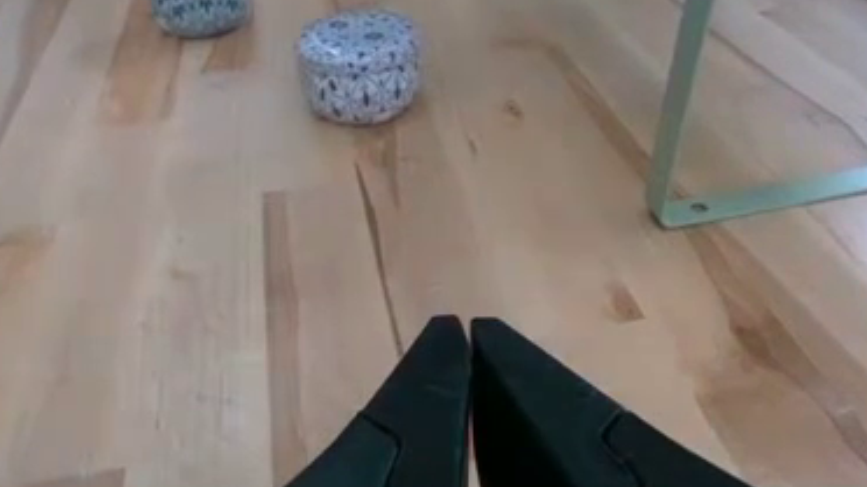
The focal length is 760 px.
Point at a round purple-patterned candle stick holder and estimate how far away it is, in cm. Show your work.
Pixel: (357, 45)
Endpoints: (299, 67), (418, 67)
Apparent size = 418 − 299 = 119 px
Physical size ≈ 5.8 cm
Depth = focal length × physical size ÷ apparent size = 760 × 5.8 ÷ 119 = 37.0 cm
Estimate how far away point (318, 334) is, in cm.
27.0
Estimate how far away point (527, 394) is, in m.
0.08
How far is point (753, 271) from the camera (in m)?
0.28
